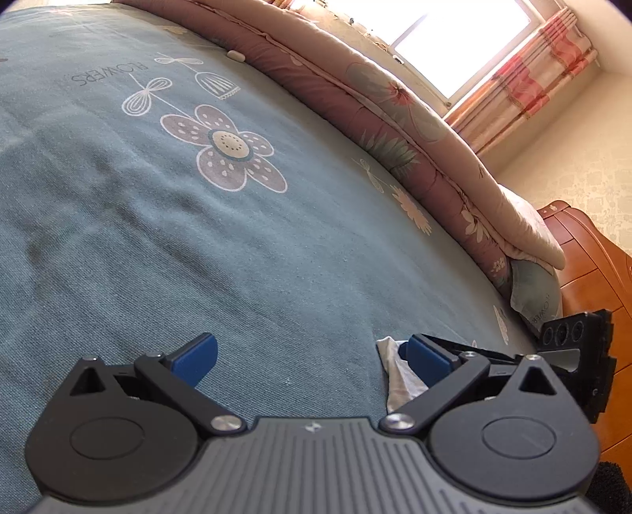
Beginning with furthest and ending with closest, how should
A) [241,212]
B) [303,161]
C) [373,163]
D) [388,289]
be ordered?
[373,163] > [303,161] > [388,289] > [241,212]

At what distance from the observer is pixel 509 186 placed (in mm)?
1913

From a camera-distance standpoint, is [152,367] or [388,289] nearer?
[152,367]

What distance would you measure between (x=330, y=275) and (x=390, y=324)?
3.57 inches

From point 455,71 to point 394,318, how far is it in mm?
2440

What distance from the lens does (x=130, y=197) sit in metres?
0.19

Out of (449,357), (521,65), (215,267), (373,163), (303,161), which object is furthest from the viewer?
(521,65)

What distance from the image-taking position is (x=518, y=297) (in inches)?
30.88

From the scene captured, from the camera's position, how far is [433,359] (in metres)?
0.11

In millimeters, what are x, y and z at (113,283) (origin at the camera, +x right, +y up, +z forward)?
(-123, -10, 152)

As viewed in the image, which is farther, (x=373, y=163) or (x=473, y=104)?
(x=473, y=104)

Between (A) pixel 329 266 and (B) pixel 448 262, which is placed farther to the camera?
(B) pixel 448 262

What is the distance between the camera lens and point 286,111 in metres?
0.53

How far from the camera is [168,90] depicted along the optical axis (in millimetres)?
315

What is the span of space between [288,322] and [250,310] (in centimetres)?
3.3

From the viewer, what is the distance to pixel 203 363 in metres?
0.12

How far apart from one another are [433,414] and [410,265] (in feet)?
1.39

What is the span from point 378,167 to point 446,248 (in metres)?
0.27

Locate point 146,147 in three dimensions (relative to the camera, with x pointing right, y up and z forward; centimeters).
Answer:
(-16.0, 11.5, 23.4)

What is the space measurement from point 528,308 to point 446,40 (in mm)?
2151

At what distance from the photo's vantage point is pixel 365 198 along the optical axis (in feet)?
1.64

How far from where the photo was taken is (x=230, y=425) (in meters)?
0.06

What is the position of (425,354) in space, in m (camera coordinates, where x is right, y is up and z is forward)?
(0.050, -0.039, 0.120)
